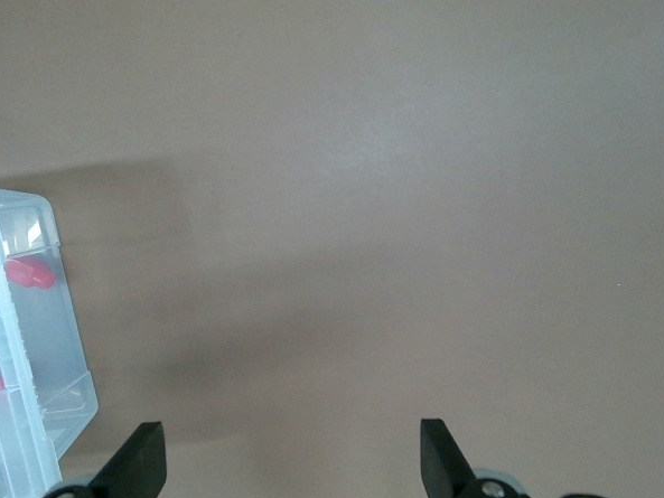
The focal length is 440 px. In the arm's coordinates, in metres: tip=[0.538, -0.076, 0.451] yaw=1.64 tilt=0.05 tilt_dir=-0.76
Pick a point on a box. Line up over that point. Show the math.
Box: pixel (29, 402)
Spot straight below the gripper: (323, 264)
Gap right in the image ≈ -0.310 m
Gap up in the image ≈ -0.121 m
Image right, in the arm's axes = (cos(yaw), sin(yaw)) = (cos(1.64), sin(1.64)) = (-0.069, 0.998)
Image up, in the arm's axes = (-sin(yaw), cos(yaw)) = (-0.998, -0.069)
Move = gap right × image right + gap up × image up = -0.310 × (-0.069, 0.998) + (-0.121) × (-0.998, -0.069) = (0.142, -0.301) m
Target = tip + move = (0.538, -0.076) + (0.142, -0.301) = (0.680, -0.377) m
Distance to move = √(0.142² + (-0.301)²) = 0.333 m
Lined up already (within 0.02 m)? 0.333 ≥ 0.02, so no
